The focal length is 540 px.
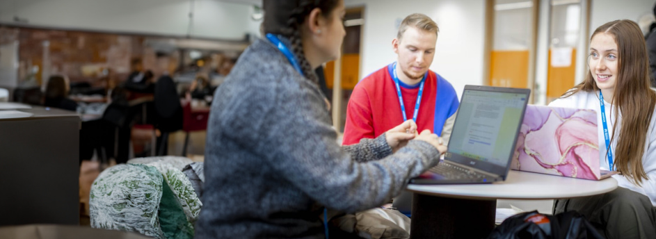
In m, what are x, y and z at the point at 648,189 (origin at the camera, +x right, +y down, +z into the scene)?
(1.14, 0.25, 1.92)

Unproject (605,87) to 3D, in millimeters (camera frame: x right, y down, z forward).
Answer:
(1087, -127, 2111)

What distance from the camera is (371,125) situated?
98.1 inches

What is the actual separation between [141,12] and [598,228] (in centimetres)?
882

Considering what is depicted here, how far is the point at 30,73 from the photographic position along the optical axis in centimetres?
839

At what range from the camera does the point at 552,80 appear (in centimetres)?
692

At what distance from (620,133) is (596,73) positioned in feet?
0.84

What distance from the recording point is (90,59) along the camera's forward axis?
8.96 meters

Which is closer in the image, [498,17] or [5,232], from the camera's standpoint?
[5,232]

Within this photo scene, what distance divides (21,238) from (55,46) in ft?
27.5

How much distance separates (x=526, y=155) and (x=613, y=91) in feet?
1.96

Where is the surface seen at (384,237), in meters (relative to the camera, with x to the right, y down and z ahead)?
(0.21, 0.43, 1.96)

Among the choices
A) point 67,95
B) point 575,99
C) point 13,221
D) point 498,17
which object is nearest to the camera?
point 575,99

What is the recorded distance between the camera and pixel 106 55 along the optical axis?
357 inches

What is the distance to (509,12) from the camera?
24.4 ft

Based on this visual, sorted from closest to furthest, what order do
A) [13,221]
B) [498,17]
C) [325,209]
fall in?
[325,209] < [13,221] < [498,17]

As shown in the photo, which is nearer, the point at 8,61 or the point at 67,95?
the point at 67,95

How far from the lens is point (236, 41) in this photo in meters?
10.3

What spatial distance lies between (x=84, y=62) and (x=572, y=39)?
24.4 feet

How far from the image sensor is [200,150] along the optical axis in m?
7.84

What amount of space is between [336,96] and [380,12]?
182 cm

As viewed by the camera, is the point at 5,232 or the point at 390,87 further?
the point at 390,87

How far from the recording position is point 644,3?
19.2 ft
